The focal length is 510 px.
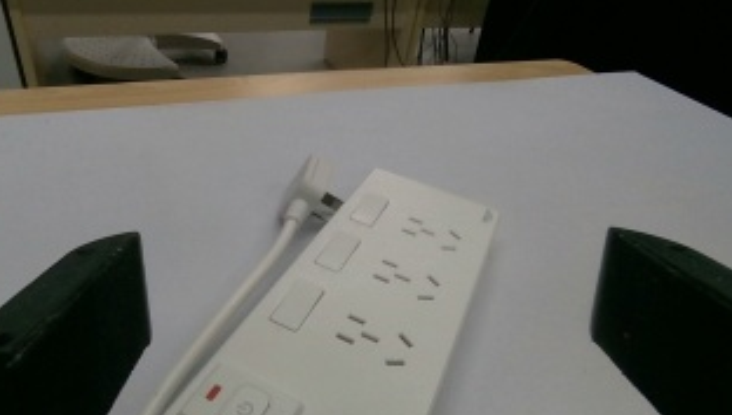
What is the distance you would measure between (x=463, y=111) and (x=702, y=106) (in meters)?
0.320

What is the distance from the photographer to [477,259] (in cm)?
27.7

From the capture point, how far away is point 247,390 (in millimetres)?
183

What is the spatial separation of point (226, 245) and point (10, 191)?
0.454ft

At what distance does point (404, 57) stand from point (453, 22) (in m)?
0.203

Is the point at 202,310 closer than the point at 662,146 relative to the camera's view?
Yes

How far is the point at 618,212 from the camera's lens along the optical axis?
15.39 inches

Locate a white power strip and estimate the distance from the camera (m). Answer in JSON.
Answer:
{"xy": [346, 329], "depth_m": 0.219}

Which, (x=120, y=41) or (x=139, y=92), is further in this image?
(x=120, y=41)

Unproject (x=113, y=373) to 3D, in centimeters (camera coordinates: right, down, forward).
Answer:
(-4.2, 2.8, 7.9)

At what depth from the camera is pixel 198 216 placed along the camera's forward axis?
0.297m

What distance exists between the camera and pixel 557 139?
48.0cm

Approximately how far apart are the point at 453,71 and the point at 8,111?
47.5 cm

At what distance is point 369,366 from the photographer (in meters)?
0.205

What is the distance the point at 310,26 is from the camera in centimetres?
150.7

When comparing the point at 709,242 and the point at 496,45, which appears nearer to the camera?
the point at 709,242

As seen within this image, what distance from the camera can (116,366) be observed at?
8.0cm

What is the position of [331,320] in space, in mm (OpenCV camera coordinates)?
(-15, 50, 222)
